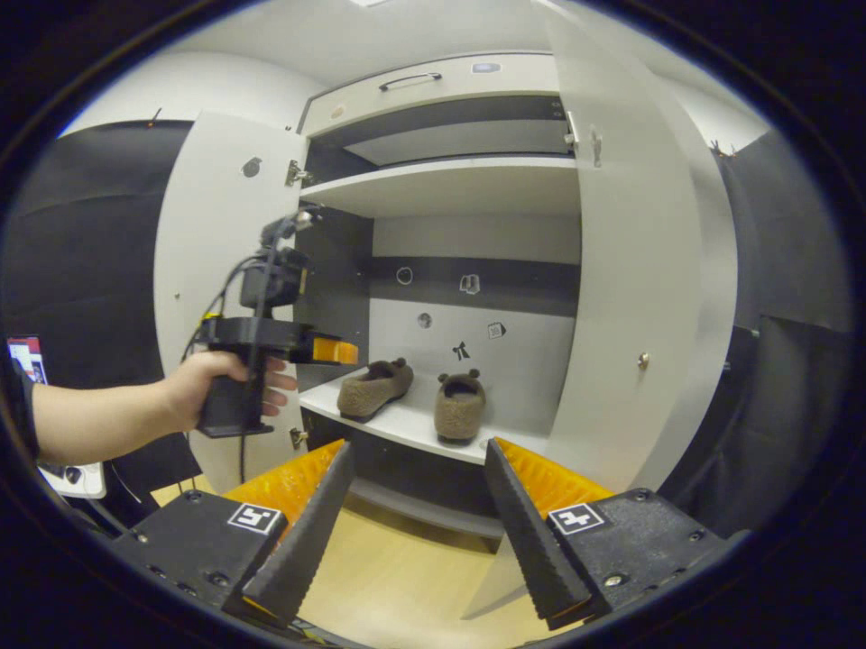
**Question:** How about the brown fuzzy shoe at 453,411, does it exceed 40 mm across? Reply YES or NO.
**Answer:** YES.

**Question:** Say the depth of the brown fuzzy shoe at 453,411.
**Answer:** From the viewpoint of this photo, the brown fuzzy shoe at 453,411 is 391 mm away.

